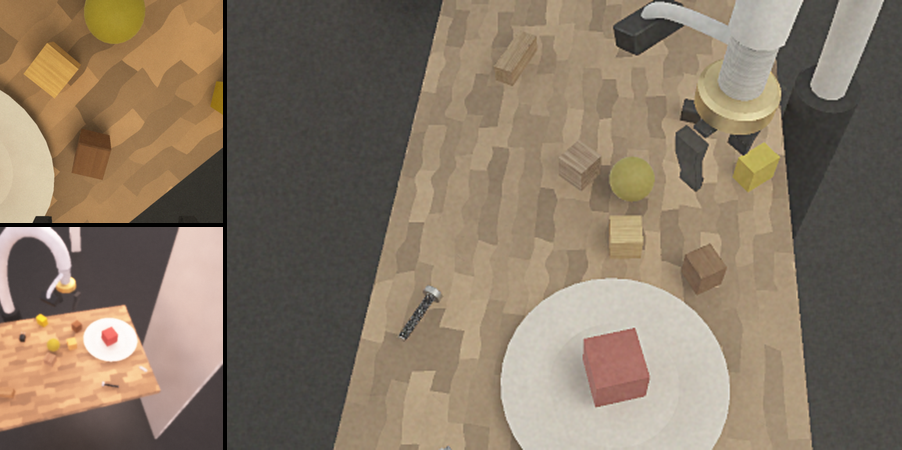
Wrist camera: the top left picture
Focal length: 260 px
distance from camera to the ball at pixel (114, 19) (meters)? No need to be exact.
0.22 m
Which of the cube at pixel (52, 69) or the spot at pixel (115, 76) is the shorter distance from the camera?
The cube at pixel (52, 69)
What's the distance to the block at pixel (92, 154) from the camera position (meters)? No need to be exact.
0.27 m
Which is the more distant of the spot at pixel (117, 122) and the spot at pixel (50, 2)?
The spot at pixel (117, 122)
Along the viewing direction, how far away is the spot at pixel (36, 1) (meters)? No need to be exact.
0.26 m
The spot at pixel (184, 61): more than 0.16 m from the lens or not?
Yep
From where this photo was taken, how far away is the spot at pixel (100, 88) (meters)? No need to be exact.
0.29 m
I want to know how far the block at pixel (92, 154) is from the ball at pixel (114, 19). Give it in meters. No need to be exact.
0.13 m
